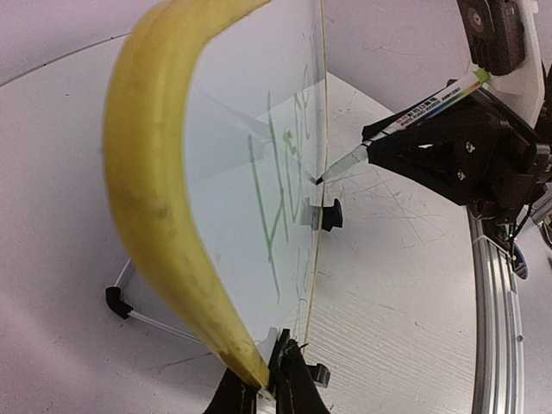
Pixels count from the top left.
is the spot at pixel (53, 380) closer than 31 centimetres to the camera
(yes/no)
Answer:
yes
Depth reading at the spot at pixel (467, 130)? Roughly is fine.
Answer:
14 centimetres
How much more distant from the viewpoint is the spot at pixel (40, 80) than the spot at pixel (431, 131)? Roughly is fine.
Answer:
15 centimetres
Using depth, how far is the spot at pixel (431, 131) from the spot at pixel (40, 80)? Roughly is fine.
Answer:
46 centimetres
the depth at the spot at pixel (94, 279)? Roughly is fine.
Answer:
19 centimetres
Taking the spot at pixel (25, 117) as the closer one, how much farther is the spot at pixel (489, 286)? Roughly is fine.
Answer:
8 centimetres
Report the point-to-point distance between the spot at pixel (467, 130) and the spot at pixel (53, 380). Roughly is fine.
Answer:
31 centimetres
